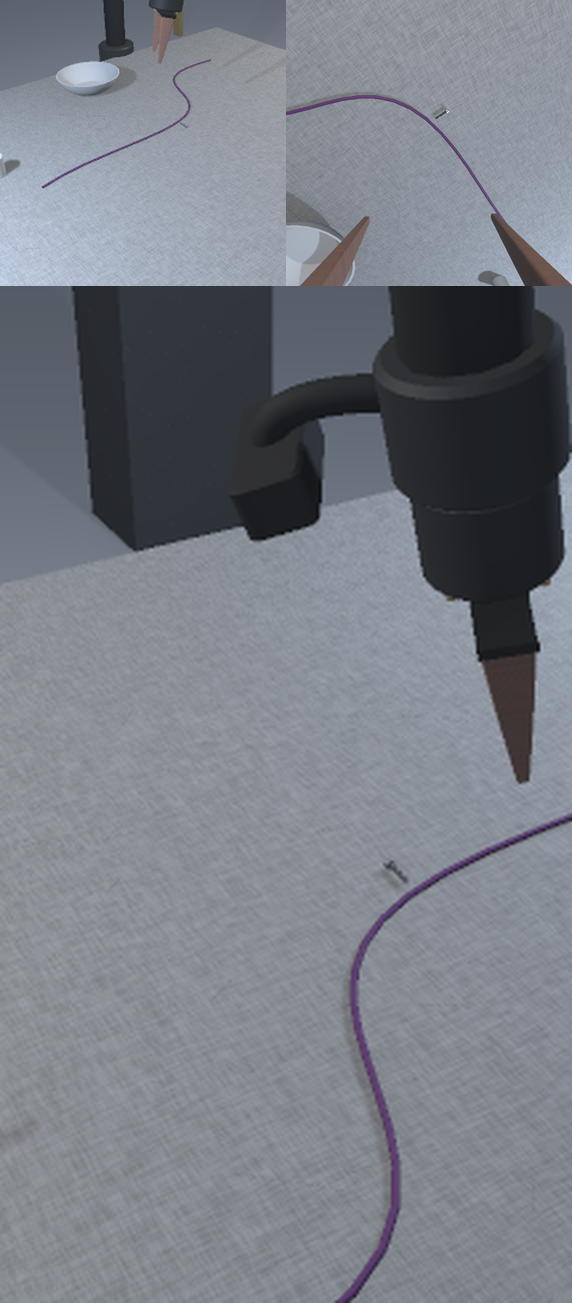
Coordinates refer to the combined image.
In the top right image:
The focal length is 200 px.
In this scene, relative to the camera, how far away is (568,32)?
9.00 inches

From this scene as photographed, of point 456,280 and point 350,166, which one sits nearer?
point 350,166

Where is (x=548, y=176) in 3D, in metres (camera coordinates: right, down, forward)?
(0.174, 0.050, 0.298)

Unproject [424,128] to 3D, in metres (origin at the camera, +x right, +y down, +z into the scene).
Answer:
(-0.005, -0.018, 0.243)

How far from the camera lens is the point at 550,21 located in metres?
0.221

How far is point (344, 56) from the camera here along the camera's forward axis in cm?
20.3

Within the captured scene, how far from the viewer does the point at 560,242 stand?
355 mm

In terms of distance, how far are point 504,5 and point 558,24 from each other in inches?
2.62

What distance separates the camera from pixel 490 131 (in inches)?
10.15

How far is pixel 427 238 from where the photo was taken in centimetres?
30.7

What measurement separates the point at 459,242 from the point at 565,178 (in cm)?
18.8

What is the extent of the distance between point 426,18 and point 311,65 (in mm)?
126

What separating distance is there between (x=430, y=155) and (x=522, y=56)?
15.7cm

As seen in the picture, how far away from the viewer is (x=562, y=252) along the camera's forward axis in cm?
36.5

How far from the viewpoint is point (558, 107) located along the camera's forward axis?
0.260m
